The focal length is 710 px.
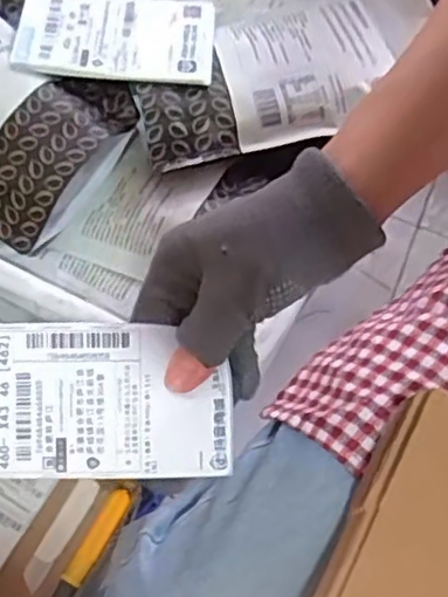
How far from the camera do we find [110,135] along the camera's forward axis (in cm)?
48.3

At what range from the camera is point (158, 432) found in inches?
13.55

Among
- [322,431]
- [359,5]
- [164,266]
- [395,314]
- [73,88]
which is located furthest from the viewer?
[359,5]

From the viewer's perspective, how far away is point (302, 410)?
0.421 m

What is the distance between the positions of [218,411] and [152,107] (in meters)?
0.237

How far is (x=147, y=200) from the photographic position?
19.54 inches

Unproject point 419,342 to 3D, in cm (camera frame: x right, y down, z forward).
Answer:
(10.6, 2.7, 42.3)

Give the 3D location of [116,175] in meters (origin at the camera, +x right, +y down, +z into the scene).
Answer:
(-0.077, -0.085, 0.512)

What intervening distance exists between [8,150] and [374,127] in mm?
243

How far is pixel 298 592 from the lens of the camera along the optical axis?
1.160 ft

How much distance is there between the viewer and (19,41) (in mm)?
502

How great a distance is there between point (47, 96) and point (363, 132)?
0.783 ft

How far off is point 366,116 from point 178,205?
0.176 m

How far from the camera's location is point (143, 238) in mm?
488

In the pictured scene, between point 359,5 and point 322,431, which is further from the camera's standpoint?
point 359,5

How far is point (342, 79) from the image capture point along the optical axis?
1.721 feet

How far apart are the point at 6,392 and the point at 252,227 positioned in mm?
140

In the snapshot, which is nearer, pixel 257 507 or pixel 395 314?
pixel 257 507

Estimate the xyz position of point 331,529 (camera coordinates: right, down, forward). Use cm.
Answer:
(5.4, 11.8, 36.4)

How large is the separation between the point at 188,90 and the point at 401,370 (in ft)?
0.769

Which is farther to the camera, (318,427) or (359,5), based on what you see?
(359,5)

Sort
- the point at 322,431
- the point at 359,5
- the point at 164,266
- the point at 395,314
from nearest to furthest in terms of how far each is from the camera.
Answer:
the point at 164,266
the point at 322,431
the point at 395,314
the point at 359,5

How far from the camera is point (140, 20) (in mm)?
529
